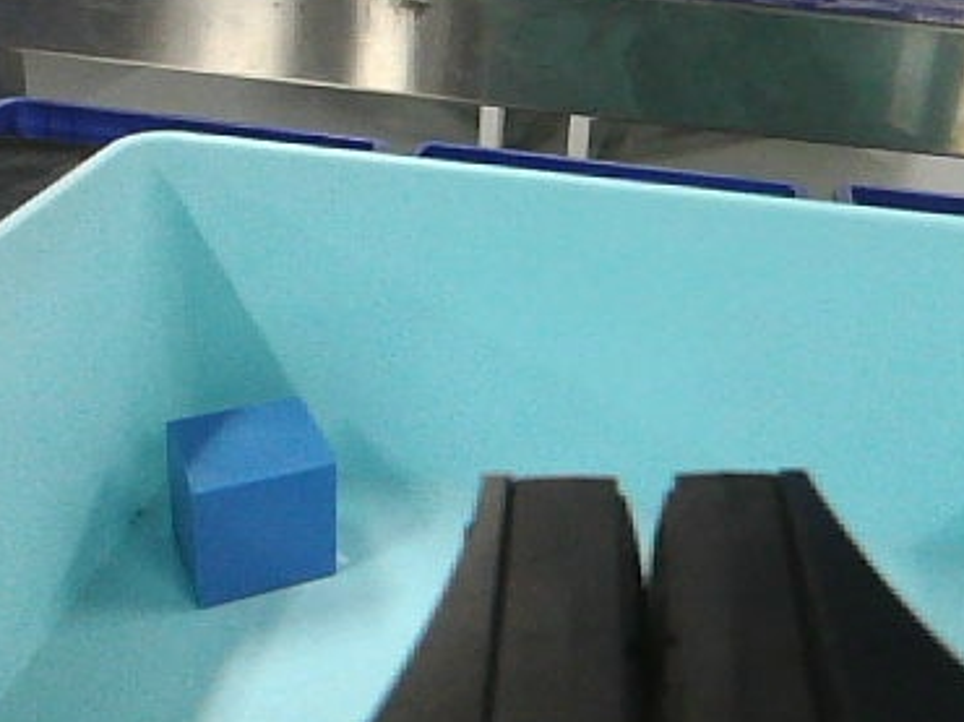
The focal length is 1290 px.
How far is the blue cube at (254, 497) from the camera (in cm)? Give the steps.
Physical span ≈ 4.5 cm
Opposite edges: (237, 410), (273, 586)
Span in the image = √((273 − 237)² + (586 − 410)²) = 180 px
Depth = focal length × physical span ÷ span in the image = 1290 × 4.5 ÷ 180 = 32.2 cm
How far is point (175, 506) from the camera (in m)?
0.329
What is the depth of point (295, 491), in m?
0.318
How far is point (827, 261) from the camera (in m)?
0.345
